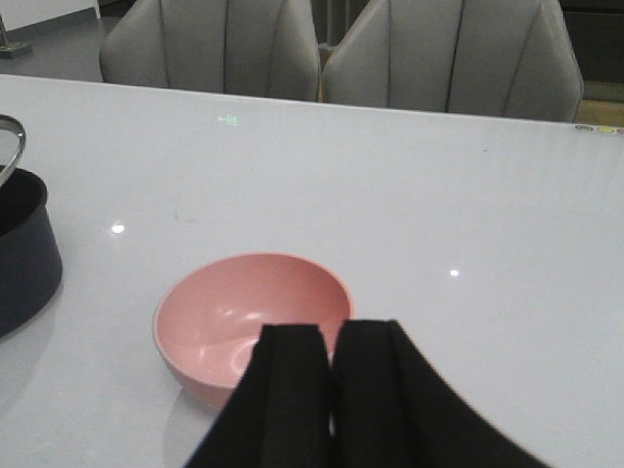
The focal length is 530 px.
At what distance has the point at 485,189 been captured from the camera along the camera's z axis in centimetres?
63.1

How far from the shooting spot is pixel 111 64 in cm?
113.8

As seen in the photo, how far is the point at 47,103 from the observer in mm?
889

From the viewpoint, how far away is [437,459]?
74mm

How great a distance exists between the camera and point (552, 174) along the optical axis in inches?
26.12

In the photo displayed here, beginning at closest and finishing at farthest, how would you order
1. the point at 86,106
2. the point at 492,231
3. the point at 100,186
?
1. the point at 492,231
2. the point at 100,186
3. the point at 86,106

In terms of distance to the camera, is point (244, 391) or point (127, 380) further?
point (127, 380)

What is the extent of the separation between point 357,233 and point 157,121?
42.5 centimetres

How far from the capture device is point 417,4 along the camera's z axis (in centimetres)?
105.6

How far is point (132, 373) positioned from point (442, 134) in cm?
54.8

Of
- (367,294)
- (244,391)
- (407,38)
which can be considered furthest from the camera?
(407,38)

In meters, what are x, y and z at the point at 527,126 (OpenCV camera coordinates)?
(0.318, -0.158, 0.788)

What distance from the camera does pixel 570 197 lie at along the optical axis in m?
0.615

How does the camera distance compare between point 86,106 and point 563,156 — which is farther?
point 86,106

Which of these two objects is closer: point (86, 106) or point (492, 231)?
point (492, 231)

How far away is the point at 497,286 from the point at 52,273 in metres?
0.381

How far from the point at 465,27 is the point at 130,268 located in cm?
84.5

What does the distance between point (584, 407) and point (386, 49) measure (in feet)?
2.815

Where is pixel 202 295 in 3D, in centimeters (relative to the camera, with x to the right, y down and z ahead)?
(-8.2, 4.6, 40.4)

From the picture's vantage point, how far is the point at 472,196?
61.9 cm

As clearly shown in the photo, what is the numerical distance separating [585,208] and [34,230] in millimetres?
547

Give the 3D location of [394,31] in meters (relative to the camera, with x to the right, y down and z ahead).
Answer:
(0.166, -0.408, 1.067)

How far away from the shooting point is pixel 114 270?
1.658 feet
